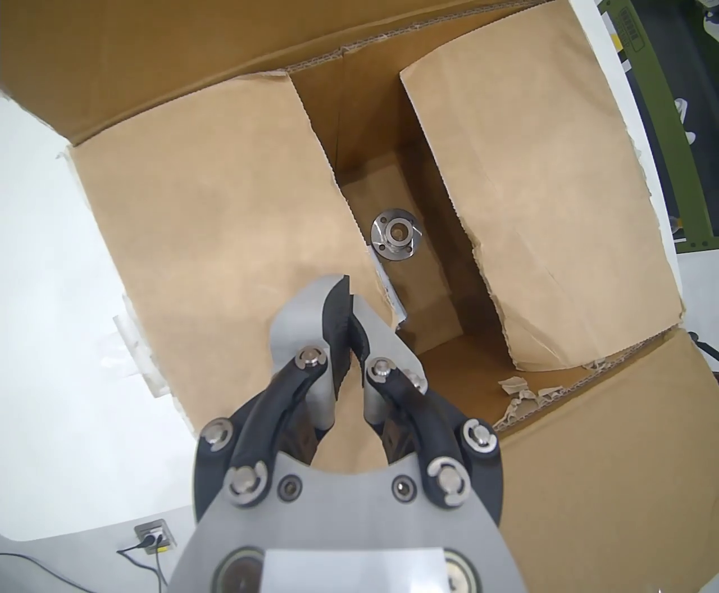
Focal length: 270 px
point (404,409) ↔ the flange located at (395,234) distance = 244 mm
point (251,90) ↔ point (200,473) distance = 168 mm
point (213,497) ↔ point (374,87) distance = 227 mm
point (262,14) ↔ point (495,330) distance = 310 mm
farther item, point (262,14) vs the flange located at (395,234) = the flange located at (395,234)
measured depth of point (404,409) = 75 mm
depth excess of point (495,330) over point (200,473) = 223 mm
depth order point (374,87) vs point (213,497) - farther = point (374,87)
